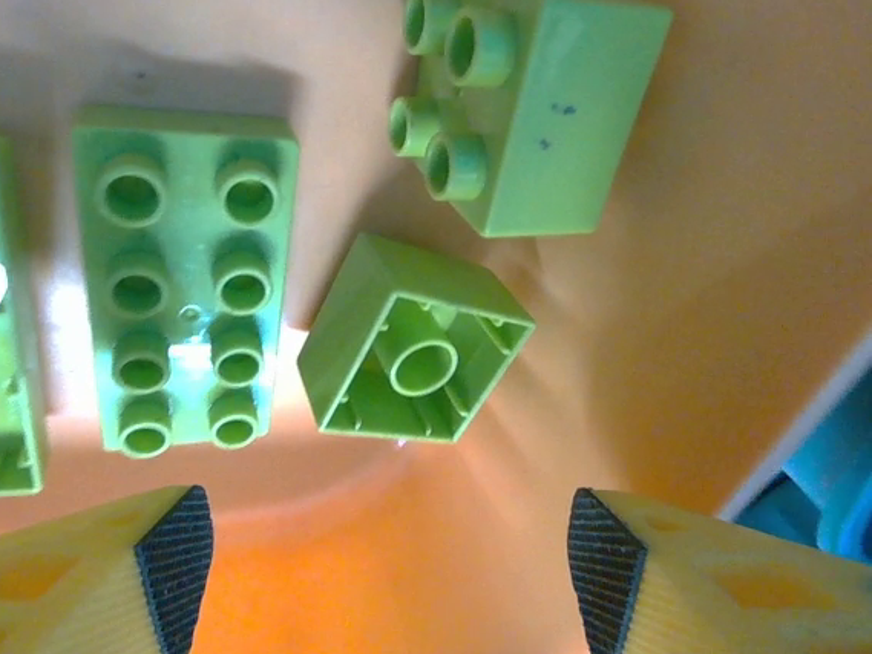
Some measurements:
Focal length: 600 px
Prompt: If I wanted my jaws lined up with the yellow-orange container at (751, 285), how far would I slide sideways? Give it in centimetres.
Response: right 4.8 centimeters

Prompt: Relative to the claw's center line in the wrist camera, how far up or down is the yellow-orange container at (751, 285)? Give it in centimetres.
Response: up 3.9 centimeters

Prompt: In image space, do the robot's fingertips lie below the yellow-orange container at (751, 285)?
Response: yes

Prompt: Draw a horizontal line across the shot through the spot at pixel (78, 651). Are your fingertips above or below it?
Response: above

